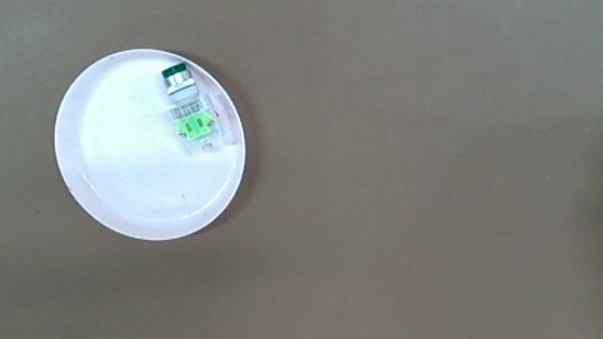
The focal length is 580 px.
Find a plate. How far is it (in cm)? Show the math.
Pixel: (131, 172)
Edges: (150, 49), (150, 239)
Size in pixels = 239 - 49 = 190 px
Real size: about 18.6 cm
Distance = focal length * real size / size in pixels = 580 * 18.6 / 190 = 56.8 cm
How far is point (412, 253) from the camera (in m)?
0.578
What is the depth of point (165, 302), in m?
0.605
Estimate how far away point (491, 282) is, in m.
0.581
